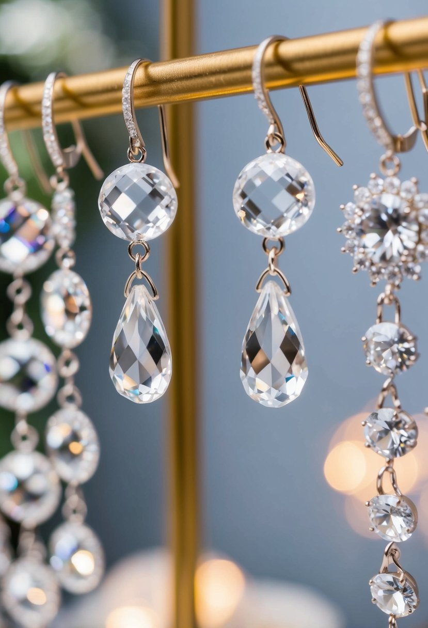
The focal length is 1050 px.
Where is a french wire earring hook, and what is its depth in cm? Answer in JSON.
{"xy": [270, 109], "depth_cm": 13.0}
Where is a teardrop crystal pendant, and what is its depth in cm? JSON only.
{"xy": [273, 351], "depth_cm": 12.9}
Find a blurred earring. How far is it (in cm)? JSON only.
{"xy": [387, 342], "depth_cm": 12.4}
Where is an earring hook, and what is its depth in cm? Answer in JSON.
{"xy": [373, 99], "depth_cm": 12.0}
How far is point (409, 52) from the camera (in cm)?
12.1
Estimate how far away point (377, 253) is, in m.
0.123
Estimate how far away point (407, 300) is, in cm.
18.3
